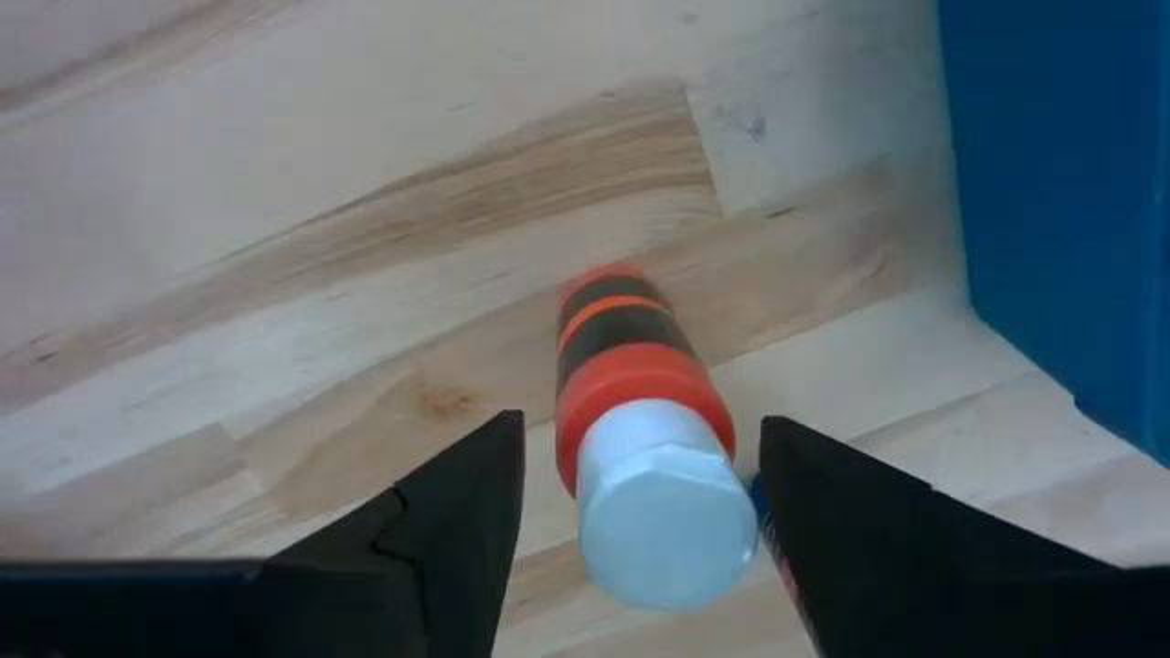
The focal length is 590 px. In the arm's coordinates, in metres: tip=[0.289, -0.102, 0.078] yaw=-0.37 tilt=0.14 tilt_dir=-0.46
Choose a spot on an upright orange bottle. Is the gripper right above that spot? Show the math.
Upright orange bottle: at (631, 412)
Spot straight below the gripper: (644, 438)
Error right in the image ≈ -0.005 m
Error up in the image ≈ 0.009 m
Image right, in the arm's axes = (cos(yaw), sin(yaw)) = (cos(-0.37), sin(-0.37)) = (0.932, -0.362)
Image up, in the arm's axes = (-sin(yaw), cos(yaw)) = (0.362, 0.932)
Move = error right × image right + error up × image up = -0.005 × (0.932, -0.362) + 0.009 × (0.362, 0.932) = (-0.001, 0.010) m
Target = tip + move = (0.289, -0.102) + (-0.001, 0.010) = (0.288, -0.092) m
Length of the move = √((-0.001)² + 0.010²) = 0.010 m
Lined up (within 0.02 m)? 0.010 < 0.02, so yes
